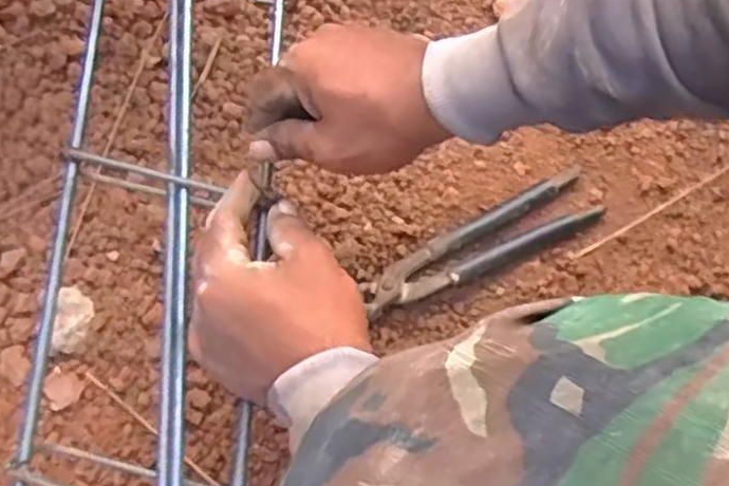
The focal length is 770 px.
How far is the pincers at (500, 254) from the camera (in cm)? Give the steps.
Edges: (366, 310), (600, 205)
Actual span ~ 21.0 cm
Span in pixels = sqrt((600 - 366)**2 + (310 - 205)**2) = 256 px
Depth = focal length * actual span / span in pixels = 770 * 21.0 / 256 = 63.2 cm
